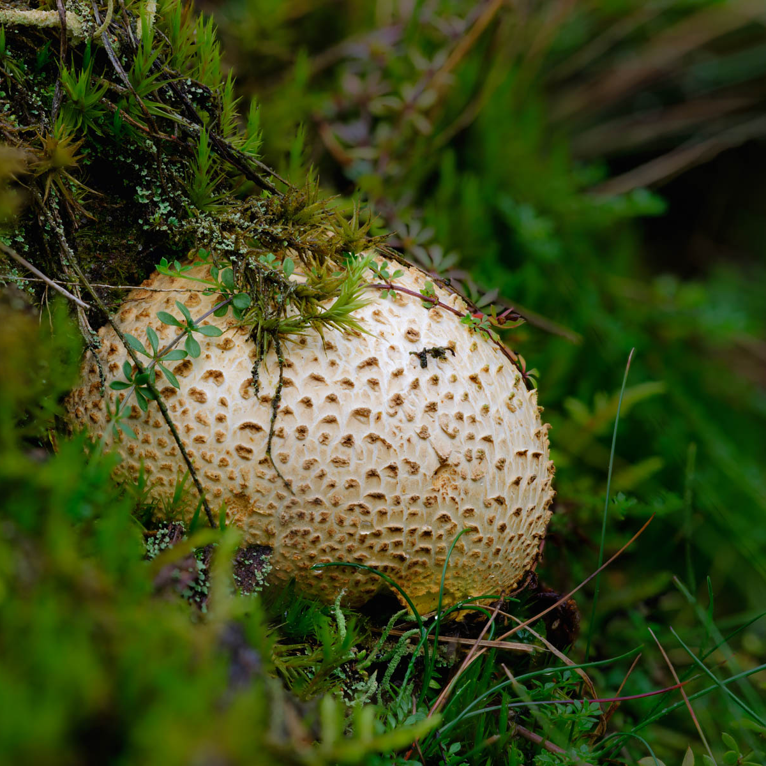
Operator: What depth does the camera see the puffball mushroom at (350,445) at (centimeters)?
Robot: 12.5 cm
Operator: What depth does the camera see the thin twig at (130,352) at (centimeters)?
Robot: 12.4 cm
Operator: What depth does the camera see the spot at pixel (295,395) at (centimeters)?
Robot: 12.6 cm
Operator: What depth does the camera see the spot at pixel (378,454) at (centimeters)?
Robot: 12.6 cm
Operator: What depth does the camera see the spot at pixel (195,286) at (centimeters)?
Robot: 13.4 cm
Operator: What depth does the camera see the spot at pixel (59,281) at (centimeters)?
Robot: 13.0 cm
